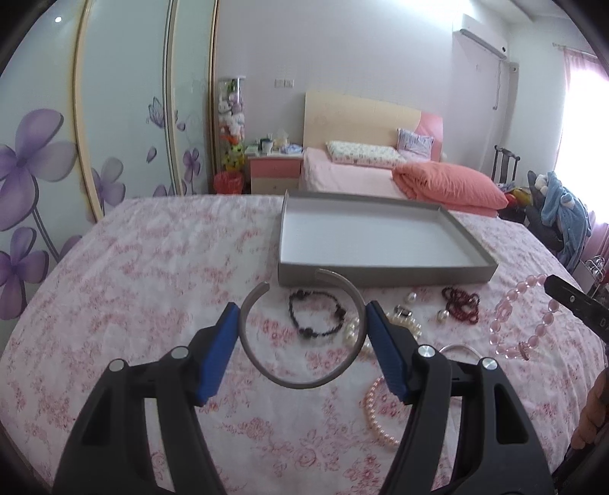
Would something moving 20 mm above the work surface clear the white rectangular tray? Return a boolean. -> false
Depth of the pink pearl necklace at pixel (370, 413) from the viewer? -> 148 mm
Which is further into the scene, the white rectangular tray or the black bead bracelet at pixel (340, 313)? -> the white rectangular tray
